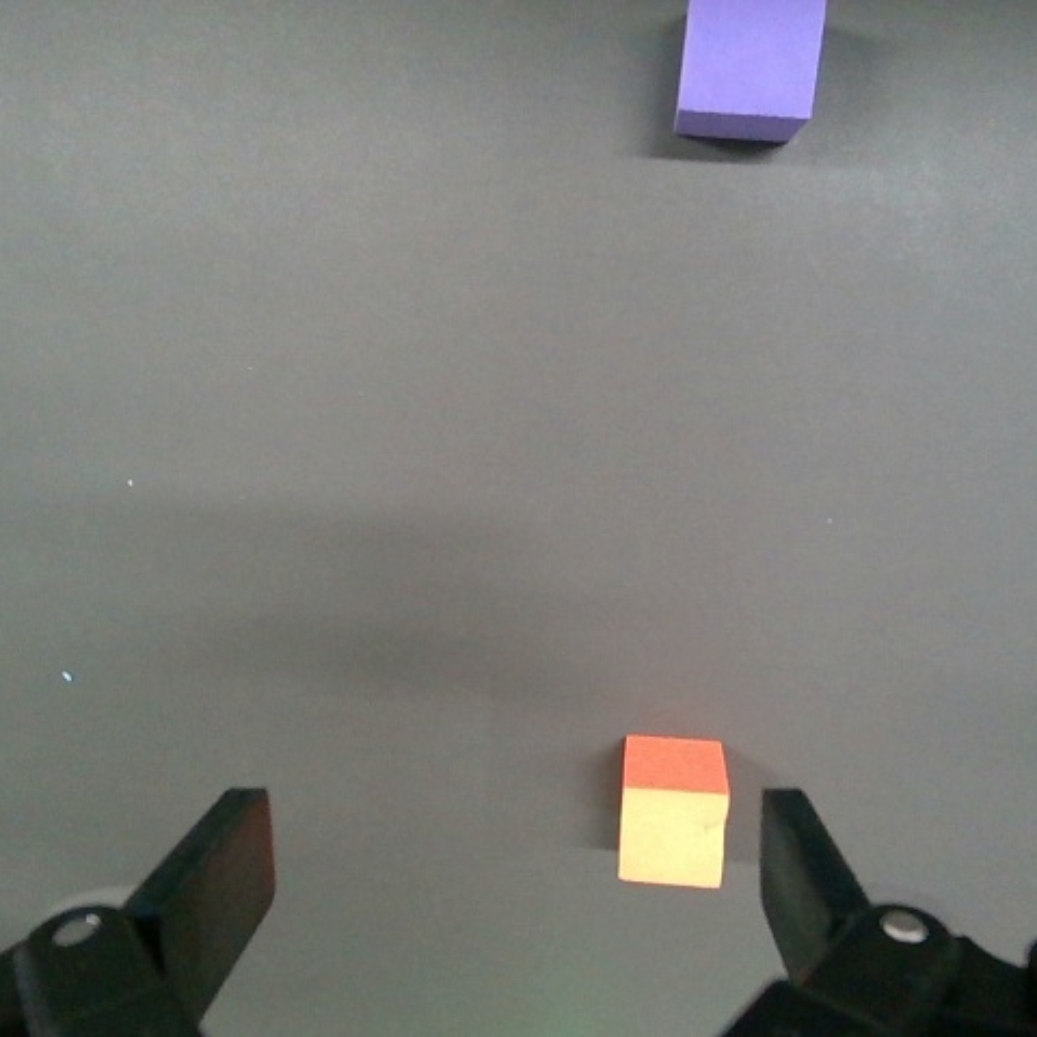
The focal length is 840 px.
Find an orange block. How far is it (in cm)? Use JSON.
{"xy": [672, 811], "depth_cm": 46.6}
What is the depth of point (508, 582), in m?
0.511
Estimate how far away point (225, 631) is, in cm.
54.1
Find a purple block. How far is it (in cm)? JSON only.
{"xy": [746, 65], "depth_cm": 37.5}
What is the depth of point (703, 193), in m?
0.445
